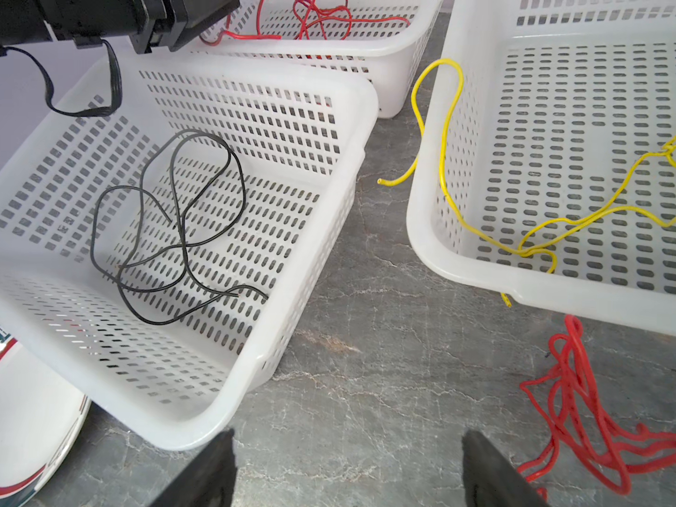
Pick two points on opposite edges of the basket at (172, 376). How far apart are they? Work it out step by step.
Actual size ≈ 27.0 cm
Edge pixels: (59, 372), (295, 65)
Size in pixels = √((295 − 59)² + (372 − 65)²) = 387 px
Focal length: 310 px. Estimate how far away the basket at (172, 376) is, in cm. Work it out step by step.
Distance from the camera = focal length × actual size ÷ size in pixels = 310 × 27.0 ÷ 387 = 21.6 cm
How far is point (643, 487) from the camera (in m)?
0.195
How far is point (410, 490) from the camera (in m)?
0.223
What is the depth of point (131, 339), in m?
0.265
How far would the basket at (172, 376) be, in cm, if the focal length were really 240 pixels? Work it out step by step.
Distance from the camera = focal length × actual size ÷ size in pixels = 240 × 27.0 ÷ 387 = 16.7 cm
